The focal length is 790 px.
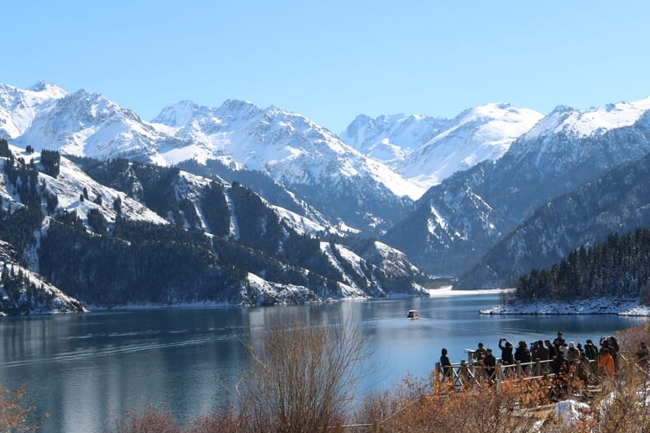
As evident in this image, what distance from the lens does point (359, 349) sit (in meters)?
24.0

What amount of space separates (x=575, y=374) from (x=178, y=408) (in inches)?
1500

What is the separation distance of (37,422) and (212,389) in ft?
57.1

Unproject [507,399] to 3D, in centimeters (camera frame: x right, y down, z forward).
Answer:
(320, 324, 1414)

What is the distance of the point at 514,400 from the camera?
1457 centimetres

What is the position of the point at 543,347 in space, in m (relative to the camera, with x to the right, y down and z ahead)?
(8.84, 5.35, 32.70)

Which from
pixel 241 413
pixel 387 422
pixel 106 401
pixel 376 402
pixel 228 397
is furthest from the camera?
pixel 106 401

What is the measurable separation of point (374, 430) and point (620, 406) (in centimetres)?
1370

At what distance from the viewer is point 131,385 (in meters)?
75.5

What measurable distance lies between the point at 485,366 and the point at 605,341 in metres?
7.15

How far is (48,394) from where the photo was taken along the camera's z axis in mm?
71125

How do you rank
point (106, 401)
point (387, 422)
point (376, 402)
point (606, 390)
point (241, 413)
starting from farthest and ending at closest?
point (106, 401) → point (376, 402) → point (241, 413) → point (387, 422) → point (606, 390)

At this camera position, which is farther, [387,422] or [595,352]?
[595,352]

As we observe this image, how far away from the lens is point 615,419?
14096mm

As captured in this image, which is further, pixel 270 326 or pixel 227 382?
pixel 227 382

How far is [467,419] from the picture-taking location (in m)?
13.4

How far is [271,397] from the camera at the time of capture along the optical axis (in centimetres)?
2309

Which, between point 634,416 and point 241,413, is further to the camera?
point 241,413

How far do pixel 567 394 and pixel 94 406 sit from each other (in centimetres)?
4642

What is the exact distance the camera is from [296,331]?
23.0m

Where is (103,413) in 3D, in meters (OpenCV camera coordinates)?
(-17.54, 15.62, 61.49)

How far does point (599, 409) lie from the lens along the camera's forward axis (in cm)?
1663

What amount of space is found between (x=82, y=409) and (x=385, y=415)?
39.9m
